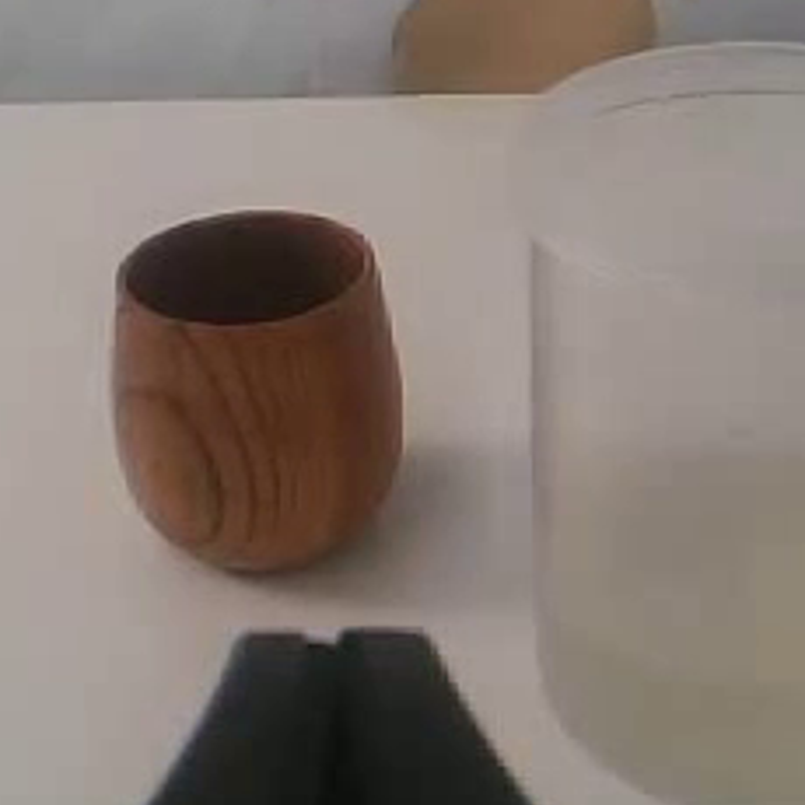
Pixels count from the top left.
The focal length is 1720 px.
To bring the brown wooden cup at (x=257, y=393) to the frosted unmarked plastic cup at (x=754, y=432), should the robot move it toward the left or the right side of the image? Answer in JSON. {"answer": "right"}
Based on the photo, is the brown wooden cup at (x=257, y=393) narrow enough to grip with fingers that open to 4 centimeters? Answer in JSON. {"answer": false}
